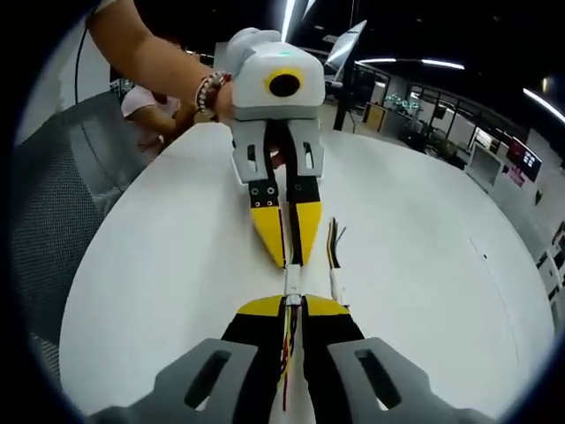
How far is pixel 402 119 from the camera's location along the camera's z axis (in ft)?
12.31

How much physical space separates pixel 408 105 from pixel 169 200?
575.9 centimetres

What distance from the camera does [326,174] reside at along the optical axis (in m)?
0.29

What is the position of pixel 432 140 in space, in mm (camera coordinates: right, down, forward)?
(3571, -1849, 3380)

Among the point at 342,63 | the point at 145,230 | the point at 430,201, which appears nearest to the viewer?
the point at 145,230

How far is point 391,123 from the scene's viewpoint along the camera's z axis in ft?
12.57

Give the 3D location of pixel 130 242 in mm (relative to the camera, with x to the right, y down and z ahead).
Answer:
(-167, 29, 142)

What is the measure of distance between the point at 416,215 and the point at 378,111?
4.98m

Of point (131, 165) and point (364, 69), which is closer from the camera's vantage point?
point (131, 165)

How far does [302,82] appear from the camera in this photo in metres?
0.11

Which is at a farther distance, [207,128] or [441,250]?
[207,128]

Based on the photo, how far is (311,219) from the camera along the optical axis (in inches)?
5.66

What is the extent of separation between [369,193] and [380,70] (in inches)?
255.83

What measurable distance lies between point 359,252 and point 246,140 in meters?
0.15

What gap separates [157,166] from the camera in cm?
25.7

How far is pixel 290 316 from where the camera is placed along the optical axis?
0.398ft

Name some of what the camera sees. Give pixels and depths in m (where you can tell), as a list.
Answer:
- beaded bracelet (207, 93)
- mating white plug (292, 281): 0.135 m
- spare cable (332, 257)

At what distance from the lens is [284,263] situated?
0.467ft
